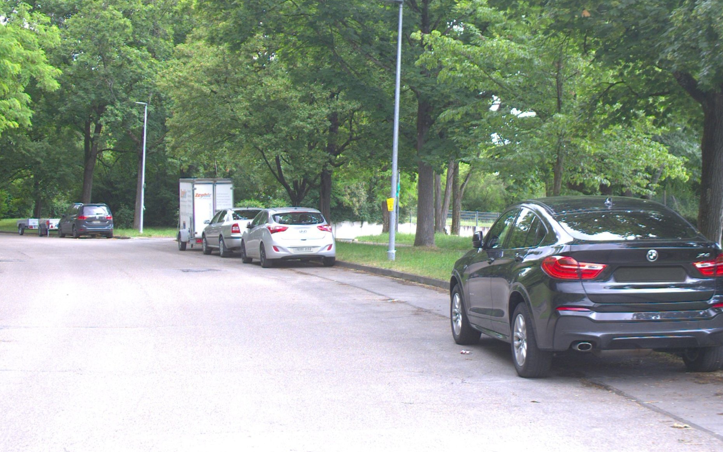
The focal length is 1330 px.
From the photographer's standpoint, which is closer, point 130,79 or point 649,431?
point 649,431

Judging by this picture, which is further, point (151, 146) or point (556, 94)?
point (151, 146)

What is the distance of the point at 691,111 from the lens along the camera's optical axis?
828 inches

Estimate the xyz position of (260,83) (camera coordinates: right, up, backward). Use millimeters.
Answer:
(-3909, 5475, -51456)

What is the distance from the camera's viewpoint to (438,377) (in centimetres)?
1221

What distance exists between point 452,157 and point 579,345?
2013 cm

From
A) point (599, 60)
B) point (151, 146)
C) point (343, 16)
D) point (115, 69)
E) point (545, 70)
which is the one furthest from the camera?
point (151, 146)

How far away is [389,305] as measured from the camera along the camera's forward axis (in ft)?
69.5

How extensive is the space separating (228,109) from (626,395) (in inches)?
1265

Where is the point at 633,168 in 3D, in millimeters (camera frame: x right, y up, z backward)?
(4998, 1056, -24449)

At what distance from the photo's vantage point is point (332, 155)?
4808cm

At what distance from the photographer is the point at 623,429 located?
9378 mm

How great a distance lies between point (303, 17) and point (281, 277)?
9808 millimetres

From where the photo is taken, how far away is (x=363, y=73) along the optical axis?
124 feet

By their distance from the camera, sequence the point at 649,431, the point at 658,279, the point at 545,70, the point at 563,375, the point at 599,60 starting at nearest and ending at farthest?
1. the point at 649,431
2. the point at 658,279
3. the point at 563,375
4. the point at 599,60
5. the point at 545,70

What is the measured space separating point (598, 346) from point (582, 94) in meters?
15.1

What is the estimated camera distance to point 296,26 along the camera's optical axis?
124 ft

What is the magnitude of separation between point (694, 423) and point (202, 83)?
109 feet

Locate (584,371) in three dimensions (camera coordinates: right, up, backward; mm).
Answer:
(2084, -1353, -12447)

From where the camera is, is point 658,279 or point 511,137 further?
point 511,137

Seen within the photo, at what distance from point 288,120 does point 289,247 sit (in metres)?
10.8

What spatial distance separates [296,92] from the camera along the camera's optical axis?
1642 inches

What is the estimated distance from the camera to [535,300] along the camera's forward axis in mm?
12133
